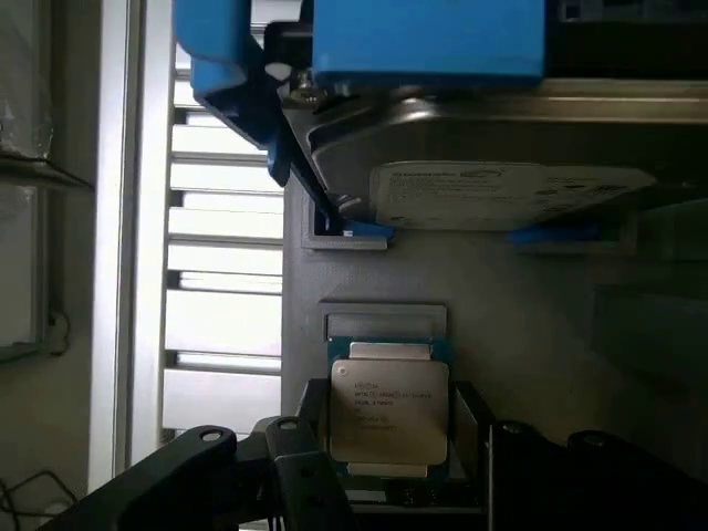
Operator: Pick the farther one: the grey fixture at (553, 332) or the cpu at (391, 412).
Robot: The grey fixture
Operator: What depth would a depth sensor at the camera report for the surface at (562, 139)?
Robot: ~6.6 cm
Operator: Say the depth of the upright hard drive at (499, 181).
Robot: ~9.6 cm
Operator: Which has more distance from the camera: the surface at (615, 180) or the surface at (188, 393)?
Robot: The surface at (188, 393)
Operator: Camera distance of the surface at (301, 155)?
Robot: ~9.0 cm
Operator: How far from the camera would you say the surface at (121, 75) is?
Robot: ~20.9 cm
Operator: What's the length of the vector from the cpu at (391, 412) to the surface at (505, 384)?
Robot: ~8.1 cm
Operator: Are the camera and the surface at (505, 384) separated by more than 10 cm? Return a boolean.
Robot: True
